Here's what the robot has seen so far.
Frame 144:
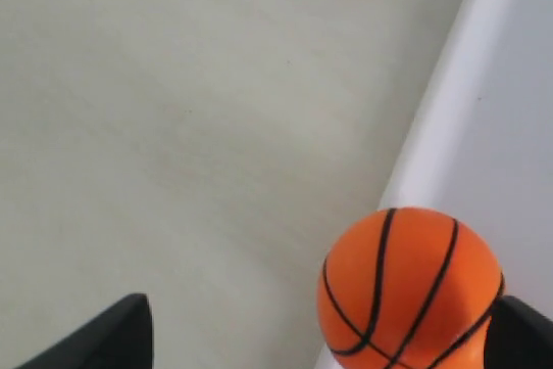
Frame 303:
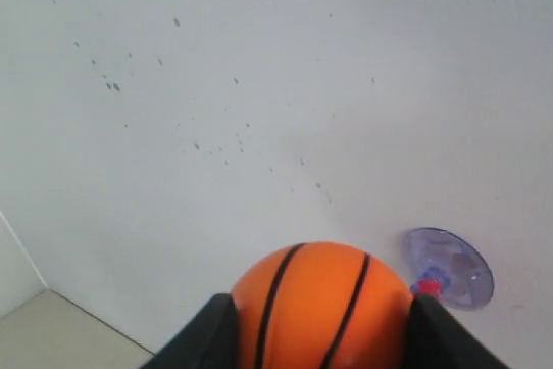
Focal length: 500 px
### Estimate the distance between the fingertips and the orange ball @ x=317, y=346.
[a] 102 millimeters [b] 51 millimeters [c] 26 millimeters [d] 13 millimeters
d

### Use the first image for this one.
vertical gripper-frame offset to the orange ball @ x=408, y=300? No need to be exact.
up: 1 millimeter

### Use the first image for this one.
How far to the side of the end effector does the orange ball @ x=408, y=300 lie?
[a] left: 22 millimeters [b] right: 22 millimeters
b

